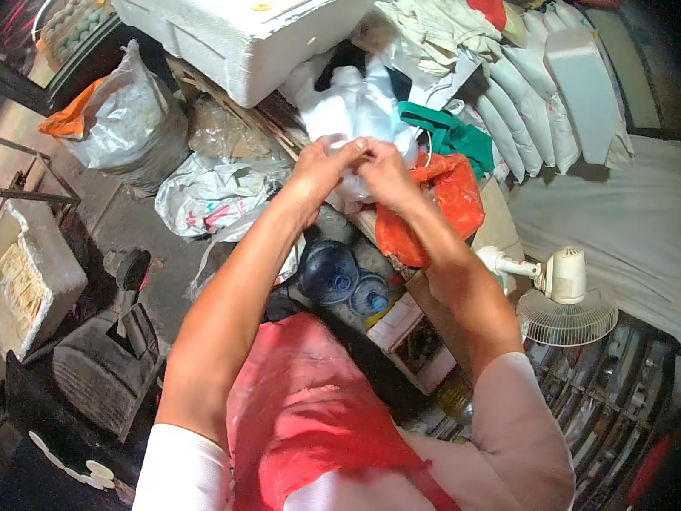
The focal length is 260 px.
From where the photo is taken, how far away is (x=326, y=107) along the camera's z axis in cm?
40.3

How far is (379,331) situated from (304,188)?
0.79 meters

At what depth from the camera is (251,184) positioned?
83.2 centimetres

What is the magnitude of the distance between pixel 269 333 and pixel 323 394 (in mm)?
401

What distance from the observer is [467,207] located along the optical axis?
2.014 ft

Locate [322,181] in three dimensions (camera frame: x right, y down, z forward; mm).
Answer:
(-20, -85, 291)

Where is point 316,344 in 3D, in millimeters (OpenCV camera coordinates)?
(-60, 227, 641)

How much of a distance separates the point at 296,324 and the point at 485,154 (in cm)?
77.0

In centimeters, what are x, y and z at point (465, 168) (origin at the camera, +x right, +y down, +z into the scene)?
(31.4, -21.6, 57.5)

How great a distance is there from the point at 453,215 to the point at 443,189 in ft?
0.26

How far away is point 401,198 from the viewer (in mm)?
337

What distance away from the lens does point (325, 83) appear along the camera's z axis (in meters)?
0.40

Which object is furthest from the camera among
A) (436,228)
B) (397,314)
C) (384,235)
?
(397,314)

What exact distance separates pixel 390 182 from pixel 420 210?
5.5cm

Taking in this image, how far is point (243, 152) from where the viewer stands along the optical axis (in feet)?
2.92

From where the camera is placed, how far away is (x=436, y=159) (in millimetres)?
534

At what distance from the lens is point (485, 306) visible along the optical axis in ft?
1.00

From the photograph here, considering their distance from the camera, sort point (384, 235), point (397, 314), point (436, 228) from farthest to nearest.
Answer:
1. point (397, 314)
2. point (384, 235)
3. point (436, 228)

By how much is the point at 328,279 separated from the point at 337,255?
9.1 cm

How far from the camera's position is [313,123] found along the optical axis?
41.5cm

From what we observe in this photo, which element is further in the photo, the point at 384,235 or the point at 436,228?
the point at 384,235

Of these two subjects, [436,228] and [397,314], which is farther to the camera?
[397,314]
